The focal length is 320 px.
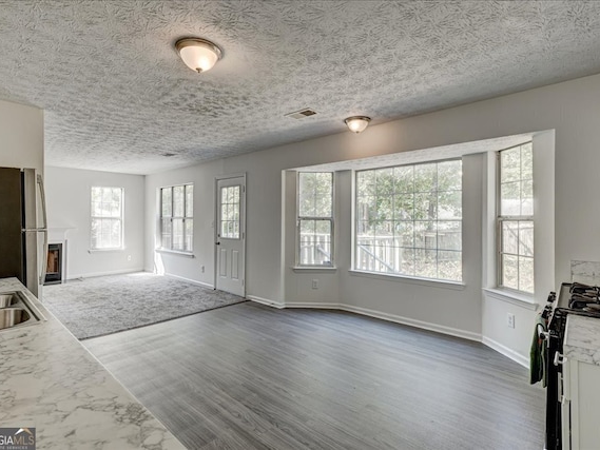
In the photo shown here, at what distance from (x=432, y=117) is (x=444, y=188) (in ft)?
3.10

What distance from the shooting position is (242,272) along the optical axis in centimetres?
558

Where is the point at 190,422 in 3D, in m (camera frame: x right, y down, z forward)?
(-0.73, 1.32, 2.15)

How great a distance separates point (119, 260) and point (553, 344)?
852 centimetres

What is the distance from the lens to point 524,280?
3.15 m

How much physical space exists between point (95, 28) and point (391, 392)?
10.5 ft

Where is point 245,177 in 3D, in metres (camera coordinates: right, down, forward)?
(-0.94, -0.82, 5.50)

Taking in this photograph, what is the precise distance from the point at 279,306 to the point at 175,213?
3962 millimetres

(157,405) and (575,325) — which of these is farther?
(157,405)

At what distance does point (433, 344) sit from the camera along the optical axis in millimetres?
3422

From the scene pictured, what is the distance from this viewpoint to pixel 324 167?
15.1 ft

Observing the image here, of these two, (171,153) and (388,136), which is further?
(171,153)

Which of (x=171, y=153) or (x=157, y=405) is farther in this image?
(x=171, y=153)

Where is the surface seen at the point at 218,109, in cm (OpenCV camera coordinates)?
(-85, -121, 334)

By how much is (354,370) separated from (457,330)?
1.56 meters

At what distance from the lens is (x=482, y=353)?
3179 mm

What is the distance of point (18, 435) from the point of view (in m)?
0.70

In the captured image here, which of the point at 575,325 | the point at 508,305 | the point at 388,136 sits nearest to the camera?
the point at 575,325

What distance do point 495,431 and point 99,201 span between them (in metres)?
8.42

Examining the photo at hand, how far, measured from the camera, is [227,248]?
19.4 ft

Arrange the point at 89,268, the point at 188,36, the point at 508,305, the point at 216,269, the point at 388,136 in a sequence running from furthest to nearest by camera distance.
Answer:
the point at 89,268, the point at 216,269, the point at 388,136, the point at 508,305, the point at 188,36

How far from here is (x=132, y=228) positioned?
318 inches

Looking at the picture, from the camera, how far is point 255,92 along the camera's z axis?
113 inches
